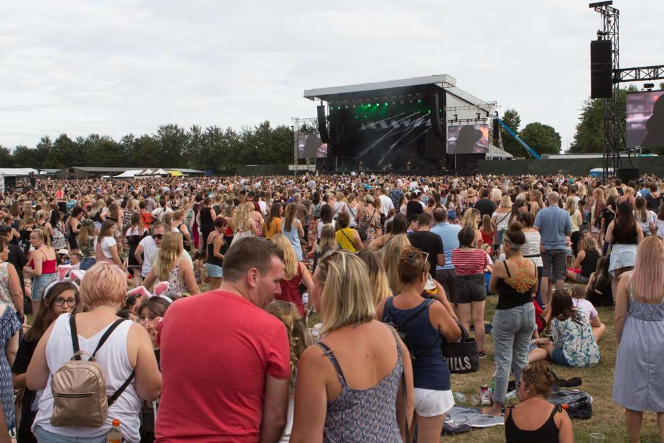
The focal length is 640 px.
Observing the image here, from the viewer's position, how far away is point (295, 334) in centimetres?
329

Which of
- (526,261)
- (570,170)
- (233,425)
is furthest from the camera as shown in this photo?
(570,170)

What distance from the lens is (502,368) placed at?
518 cm

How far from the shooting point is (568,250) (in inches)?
314

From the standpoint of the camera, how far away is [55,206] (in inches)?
506

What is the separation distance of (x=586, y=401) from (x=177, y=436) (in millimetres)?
4165

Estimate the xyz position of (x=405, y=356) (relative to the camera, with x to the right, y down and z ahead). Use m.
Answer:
(0.29, 0.53, 2.49)

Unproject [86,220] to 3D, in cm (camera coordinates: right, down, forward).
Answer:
(-373, -2, 1034)

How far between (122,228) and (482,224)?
7820 millimetres

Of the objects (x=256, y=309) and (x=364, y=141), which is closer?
(x=256, y=309)

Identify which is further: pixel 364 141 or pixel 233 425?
pixel 364 141

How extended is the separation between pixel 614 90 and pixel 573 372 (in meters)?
18.8

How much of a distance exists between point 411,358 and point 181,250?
11.2ft

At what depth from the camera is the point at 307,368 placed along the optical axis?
2.17 m

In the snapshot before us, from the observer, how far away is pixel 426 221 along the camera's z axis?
6.95 meters

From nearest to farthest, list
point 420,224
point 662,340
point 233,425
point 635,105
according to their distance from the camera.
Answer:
point 233,425
point 662,340
point 420,224
point 635,105

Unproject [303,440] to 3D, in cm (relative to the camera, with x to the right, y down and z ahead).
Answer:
(-9, 72, 217)

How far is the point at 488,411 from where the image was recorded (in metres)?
5.41

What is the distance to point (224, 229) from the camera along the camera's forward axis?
394 inches

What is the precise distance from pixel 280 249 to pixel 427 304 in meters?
1.75

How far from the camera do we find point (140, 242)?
896cm

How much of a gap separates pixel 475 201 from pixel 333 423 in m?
11.0
